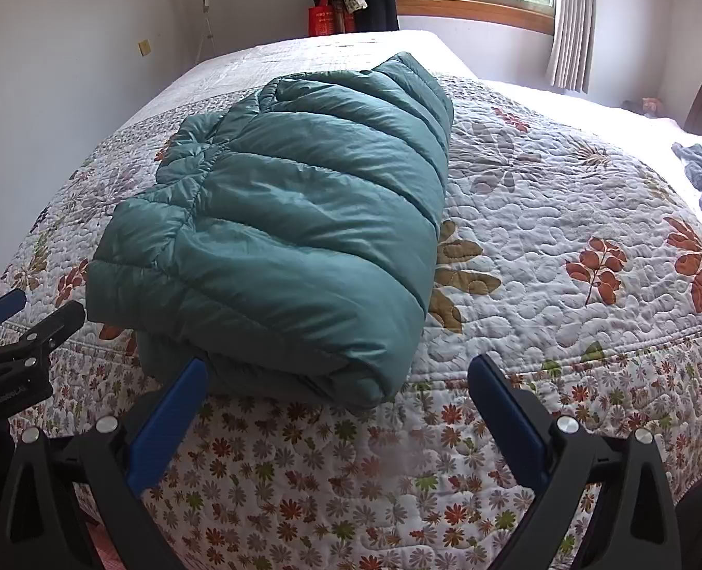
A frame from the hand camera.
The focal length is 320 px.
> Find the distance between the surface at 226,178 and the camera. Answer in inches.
Maybe 8.7 in.
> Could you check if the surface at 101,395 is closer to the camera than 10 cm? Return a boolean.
False
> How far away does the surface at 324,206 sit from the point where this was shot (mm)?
It's 207 mm away.
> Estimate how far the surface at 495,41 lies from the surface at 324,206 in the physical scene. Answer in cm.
They're about 211.0 cm apart.
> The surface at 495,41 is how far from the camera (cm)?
The camera is 140.4 cm from the surface at 495,41.
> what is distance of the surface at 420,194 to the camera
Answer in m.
It's about 0.231 m away.
